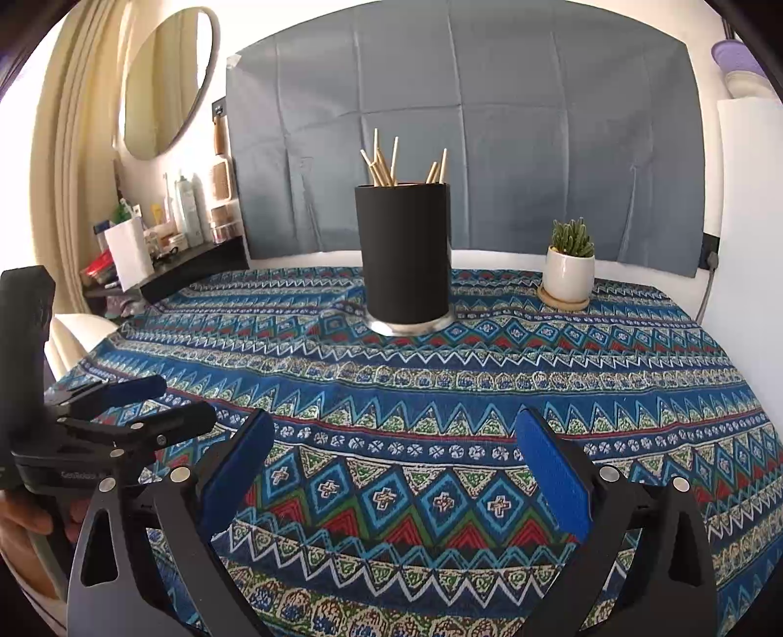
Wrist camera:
### What would you say the width of the tall black cylindrical holder at pixel 403,222 is, in cm?
~9.8 cm

### What's the distance between the grey cloth at pixel 561,109 and the tall black cylindrical holder at pixel 403,222, in cm?
~46.3 cm

### What distance is the tall black cylindrical holder at pixel 403,222 from the camera at, in cm?
~28.9 cm

